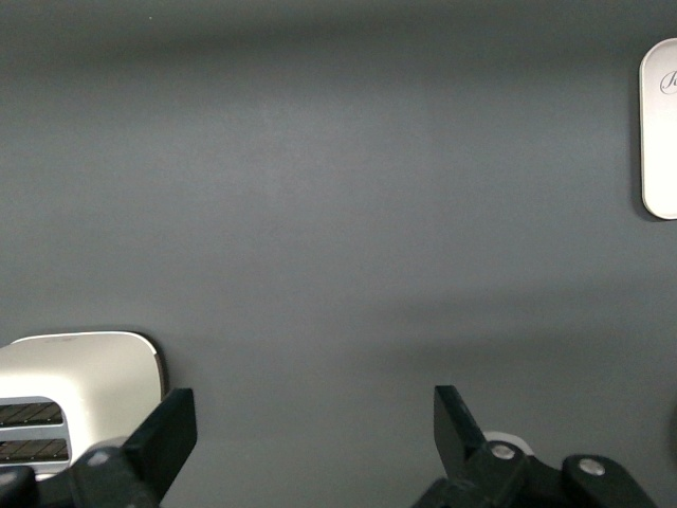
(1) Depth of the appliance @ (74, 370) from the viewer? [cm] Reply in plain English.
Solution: Its depth is about 43.9 cm.
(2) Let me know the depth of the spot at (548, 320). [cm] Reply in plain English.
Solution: Approximately 55.0 cm.
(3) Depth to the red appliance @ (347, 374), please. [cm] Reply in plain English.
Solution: I don't see the red appliance anywhere in the frame.
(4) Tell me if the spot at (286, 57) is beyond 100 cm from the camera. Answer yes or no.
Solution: No.
